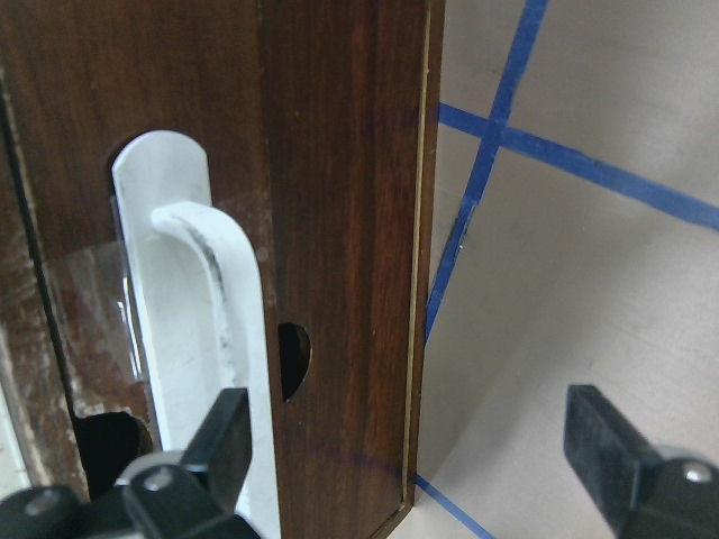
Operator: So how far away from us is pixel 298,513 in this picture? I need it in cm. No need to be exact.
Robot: about 26 cm
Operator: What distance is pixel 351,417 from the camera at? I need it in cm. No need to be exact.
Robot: about 27 cm
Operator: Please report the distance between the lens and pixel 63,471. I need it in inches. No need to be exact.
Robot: about 6 in
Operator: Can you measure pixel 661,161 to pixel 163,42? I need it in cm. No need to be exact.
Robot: about 19 cm
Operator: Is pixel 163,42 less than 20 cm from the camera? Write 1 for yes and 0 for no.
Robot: 1
